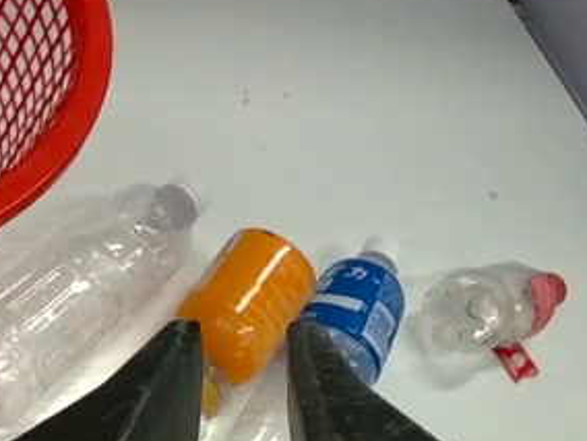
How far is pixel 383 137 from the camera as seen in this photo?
0.716 m

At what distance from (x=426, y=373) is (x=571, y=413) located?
137 millimetres

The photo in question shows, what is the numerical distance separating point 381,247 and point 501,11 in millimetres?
516

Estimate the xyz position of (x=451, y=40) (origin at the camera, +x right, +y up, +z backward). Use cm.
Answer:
(16.9, 19.2, -87.5)

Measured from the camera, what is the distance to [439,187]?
2.348ft

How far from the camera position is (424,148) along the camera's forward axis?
73.8 centimetres

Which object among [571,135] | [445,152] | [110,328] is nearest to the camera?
[110,328]

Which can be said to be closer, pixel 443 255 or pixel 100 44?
pixel 100 44

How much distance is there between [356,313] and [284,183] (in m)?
0.159

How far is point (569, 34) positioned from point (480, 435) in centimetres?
60.6

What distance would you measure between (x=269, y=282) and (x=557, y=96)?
0.566 m

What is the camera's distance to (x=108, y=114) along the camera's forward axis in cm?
57.8

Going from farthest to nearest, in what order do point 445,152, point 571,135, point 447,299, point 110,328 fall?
1. point 571,135
2. point 445,152
3. point 447,299
4. point 110,328

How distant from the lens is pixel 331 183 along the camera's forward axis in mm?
650

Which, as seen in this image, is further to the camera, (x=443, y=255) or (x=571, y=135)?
(x=571, y=135)

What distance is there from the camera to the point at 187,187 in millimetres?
524

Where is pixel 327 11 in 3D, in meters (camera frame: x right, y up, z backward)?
(0.033, 0.203, -0.793)

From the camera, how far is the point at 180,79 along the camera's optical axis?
2.084 feet

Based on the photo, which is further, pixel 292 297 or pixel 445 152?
pixel 445 152

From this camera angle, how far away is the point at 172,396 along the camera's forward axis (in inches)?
4.58

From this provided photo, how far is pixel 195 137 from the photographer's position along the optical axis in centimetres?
60.6

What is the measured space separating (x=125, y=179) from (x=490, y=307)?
26.9 centimetres

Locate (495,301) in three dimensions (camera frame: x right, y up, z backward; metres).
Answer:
(0.142, -0.057, -0.574)
